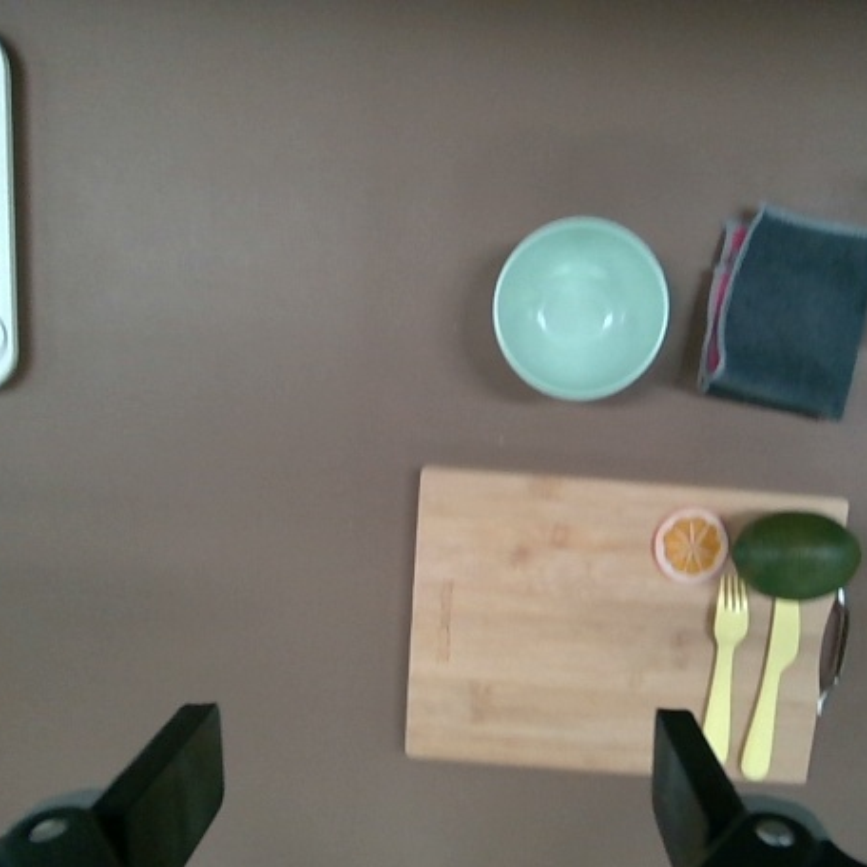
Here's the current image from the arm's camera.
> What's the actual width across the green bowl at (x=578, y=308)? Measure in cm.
About 12.0 centimeters.
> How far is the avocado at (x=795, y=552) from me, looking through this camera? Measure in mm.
Estimated at 506 millimeters.
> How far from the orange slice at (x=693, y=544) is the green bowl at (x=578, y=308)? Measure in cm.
About 19.8 centimeters, straight-line.
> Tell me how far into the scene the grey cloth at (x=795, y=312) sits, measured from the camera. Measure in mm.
534 millimeters.
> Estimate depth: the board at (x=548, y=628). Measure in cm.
57.8 centimeters.
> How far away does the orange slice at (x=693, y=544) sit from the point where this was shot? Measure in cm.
Roughly 56.0 centimeters from the viewpoint.
